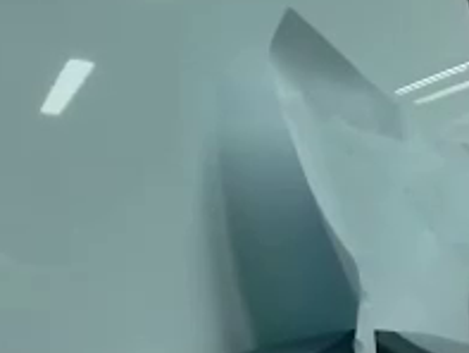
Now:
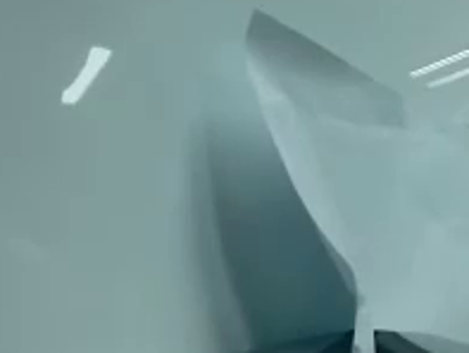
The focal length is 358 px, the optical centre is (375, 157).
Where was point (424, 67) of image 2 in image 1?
[411, 84]
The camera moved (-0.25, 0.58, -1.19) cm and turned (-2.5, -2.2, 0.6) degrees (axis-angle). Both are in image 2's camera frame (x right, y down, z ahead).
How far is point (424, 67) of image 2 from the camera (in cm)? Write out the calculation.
Match in image 1: (411, 84)
Lens distortion: small
Without the rotation = (411, 84) rotated by (2.5, 2.2, -0.6) degrees = (425, 67)
Shift in x = 425 - 424 = 1 px, too small to triangulate
Depth: about 22.9 cm
